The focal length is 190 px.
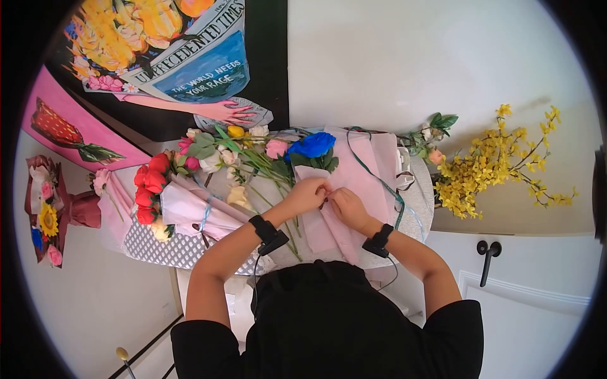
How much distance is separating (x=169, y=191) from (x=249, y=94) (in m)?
0.285

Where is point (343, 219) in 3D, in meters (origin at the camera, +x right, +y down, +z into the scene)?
(0.072, 0.057, 0.432)

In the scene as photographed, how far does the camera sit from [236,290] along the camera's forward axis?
2.449ft

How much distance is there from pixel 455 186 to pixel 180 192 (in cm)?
80.2

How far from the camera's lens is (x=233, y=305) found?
28.06 inches

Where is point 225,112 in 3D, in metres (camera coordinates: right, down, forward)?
(-0.198, -0.187, 0.386)

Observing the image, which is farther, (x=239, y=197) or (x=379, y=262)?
(x=379, y=262)

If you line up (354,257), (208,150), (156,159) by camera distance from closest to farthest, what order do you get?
(156,159) < (208,150) < (354,257)

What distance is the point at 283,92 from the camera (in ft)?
1.100

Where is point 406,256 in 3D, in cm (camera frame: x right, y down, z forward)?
(20.8, 13.7, 37.5)

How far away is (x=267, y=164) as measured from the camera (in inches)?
18.82

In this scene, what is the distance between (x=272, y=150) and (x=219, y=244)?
25.8 cm

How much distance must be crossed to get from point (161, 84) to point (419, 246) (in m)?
0.614

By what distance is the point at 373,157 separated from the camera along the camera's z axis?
20.12 inches

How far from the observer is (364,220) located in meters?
0.431

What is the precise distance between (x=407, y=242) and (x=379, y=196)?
0.162 metres

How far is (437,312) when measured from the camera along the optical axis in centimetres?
22.4

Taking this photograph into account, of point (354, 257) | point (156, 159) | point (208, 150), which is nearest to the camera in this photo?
point (156, 159)

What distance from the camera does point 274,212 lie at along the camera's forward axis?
0.374 meters

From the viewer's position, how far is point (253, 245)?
1.141 feet

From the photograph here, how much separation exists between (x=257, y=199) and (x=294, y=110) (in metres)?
0.247

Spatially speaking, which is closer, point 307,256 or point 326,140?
point 326,140
